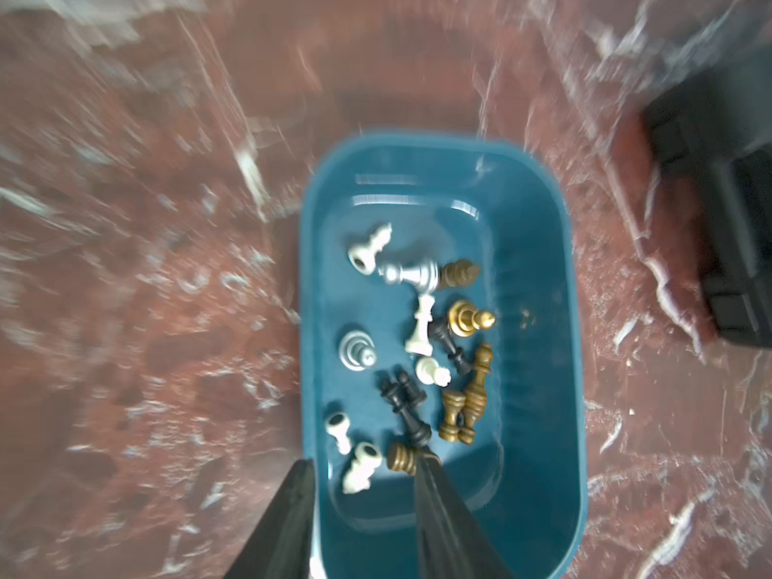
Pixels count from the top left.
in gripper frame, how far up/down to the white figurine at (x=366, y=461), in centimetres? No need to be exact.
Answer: The gripper's vertical error to the white figurine at (x=366, y=461), expressed in its own frame, is 10cm down.
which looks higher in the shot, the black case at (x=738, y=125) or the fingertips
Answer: In the shot, the black case at (x=738, y=125) appears higher than the fingertips.
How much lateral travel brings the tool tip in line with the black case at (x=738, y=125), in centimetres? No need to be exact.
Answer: For the black case at (x=738, y=125): 29cm to the right.
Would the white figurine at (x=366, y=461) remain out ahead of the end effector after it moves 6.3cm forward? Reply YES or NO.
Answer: YES
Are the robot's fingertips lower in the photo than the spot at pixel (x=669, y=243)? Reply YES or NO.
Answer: YES.
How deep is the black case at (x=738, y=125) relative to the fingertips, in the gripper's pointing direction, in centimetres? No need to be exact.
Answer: Something like 22cm.
